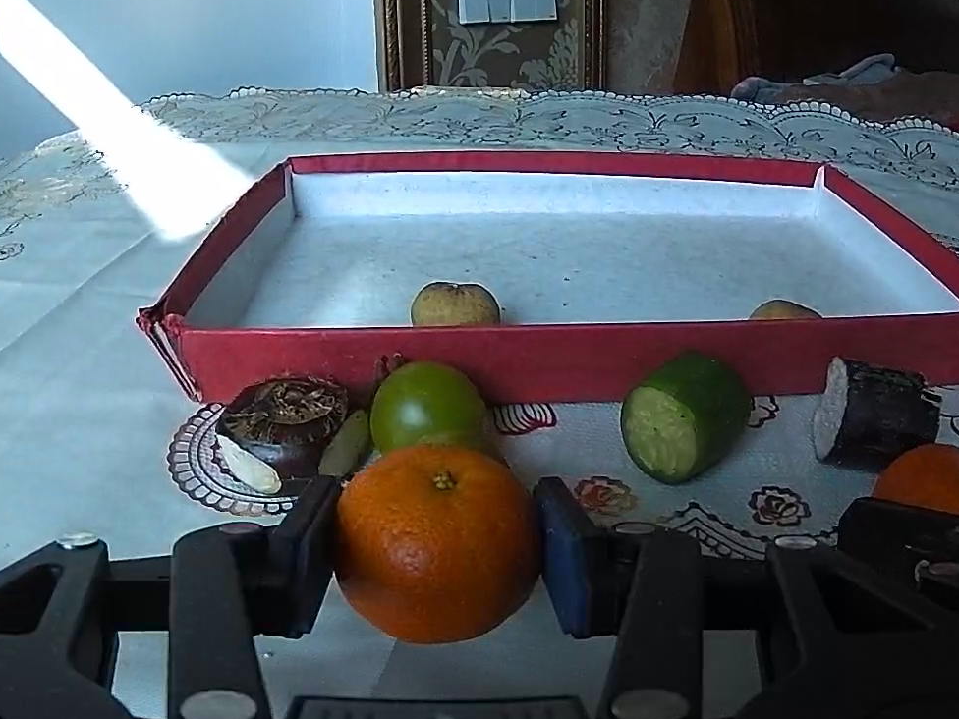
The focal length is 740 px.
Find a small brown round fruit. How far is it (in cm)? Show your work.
Pixel: (441, 304)
Endpoints: (412, 304), (497, 304)
Span in pixels = 497 - 412 = 85 px
Real span: about 3.0 cm
Depth = focal length * real span / span in pixels = 740 * 3.0 / 85 = 26.1 cm
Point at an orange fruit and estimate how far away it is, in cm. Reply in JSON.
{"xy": [435, 529], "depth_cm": 12.3}
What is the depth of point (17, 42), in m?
0.754
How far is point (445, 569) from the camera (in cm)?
12.1
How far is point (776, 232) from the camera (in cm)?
37.0
